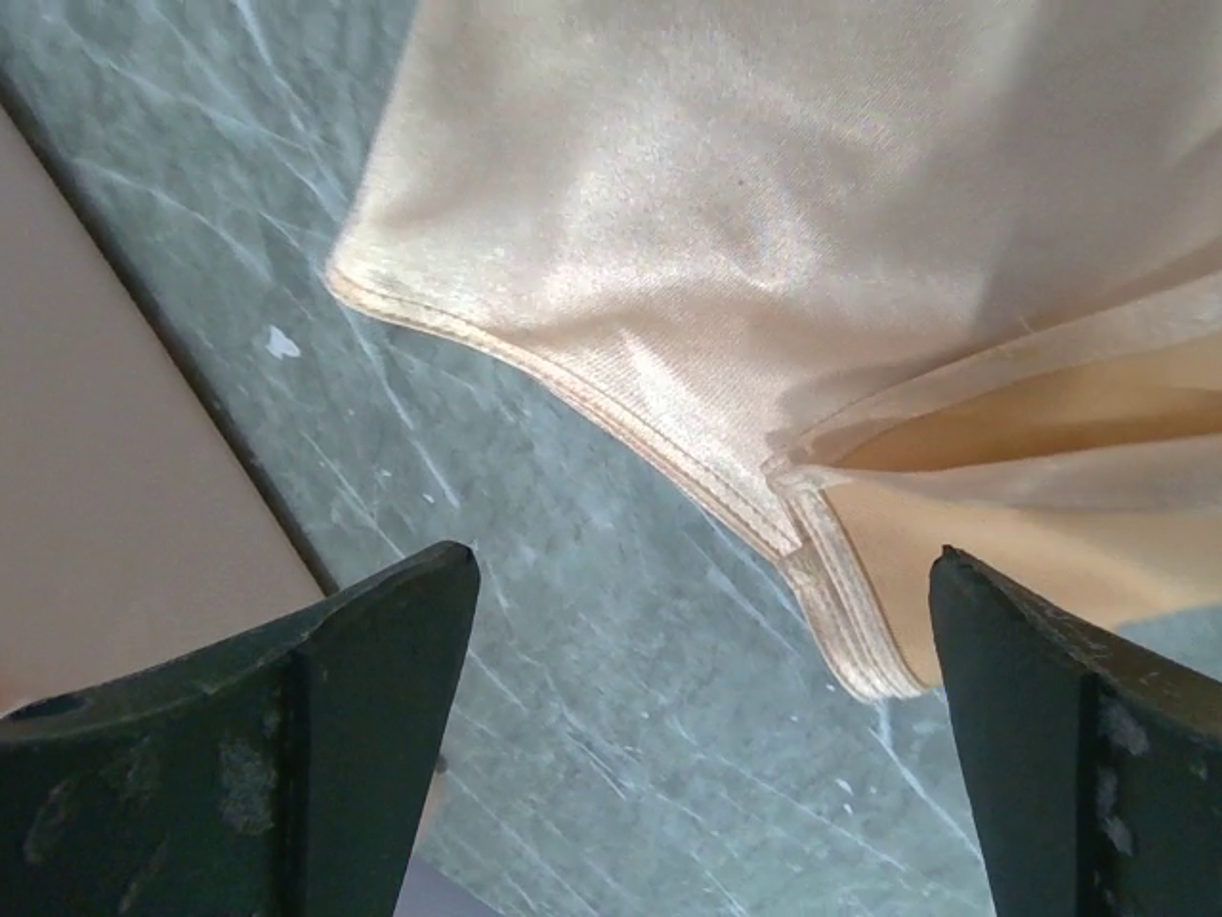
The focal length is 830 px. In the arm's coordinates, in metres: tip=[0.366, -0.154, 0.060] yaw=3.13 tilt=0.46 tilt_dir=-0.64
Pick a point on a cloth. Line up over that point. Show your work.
Cloth: at (1045, 281)
Spot straight below the gripper: (789, 419)
Offset right in the picture ≈ 0.048 m
Offset up in the picture ≈ 0.043 m
Picture right, in the arm's axes = (cos(yaw), sin(yaw)) = (cos(3.13), sin(3.13)) = (-1.000, 0.012)
Picture up, in the arm's axes = (-sin(yaw), cos(yaw)) = (-0.012, -1.000)
Move = offset right * picture right + offset up * picture up = 0.048 * (-1.000, 0.012) + 0.043 * (-0.012, -1.000) = (-0.049, -0.042) m
Goal = tip + move = (0.366, -0.154) + (-0.049, -0.042) = (0.317, -0.196) m
Distance to move = sqrt((-0.049)^2 + (-0.042)^2) = 0.065 m
Lined up already (within 0.02 m)? 0.065 >= 0.02, so no
